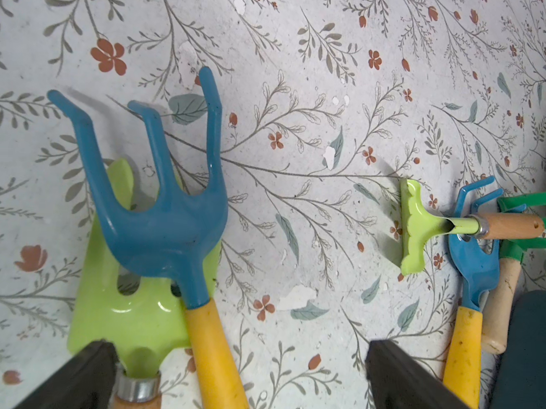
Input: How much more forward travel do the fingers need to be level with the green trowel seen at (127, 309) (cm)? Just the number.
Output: 3.5
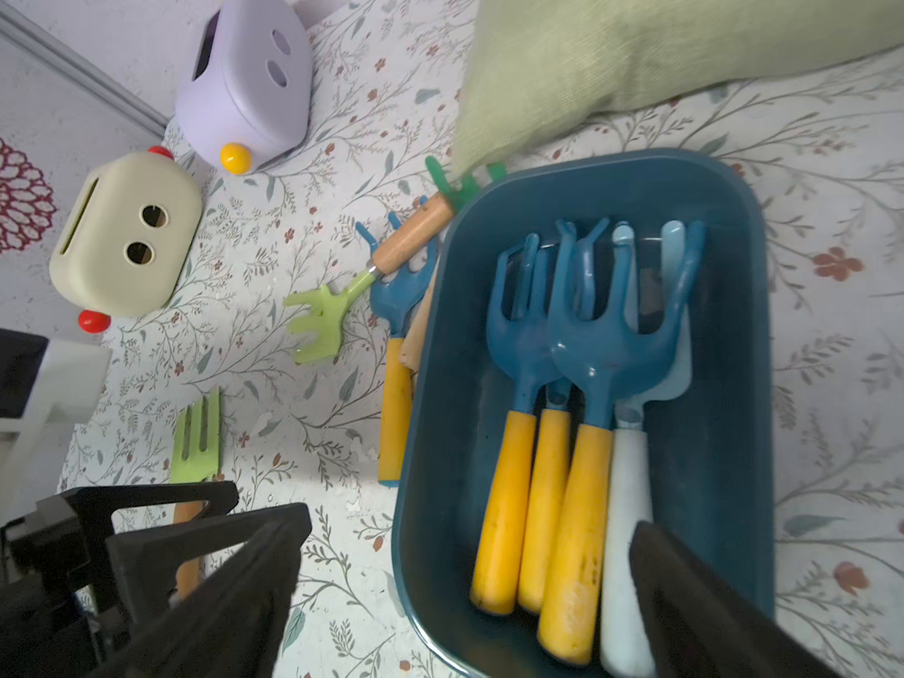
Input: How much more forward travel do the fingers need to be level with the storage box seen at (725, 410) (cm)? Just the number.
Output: 9.2
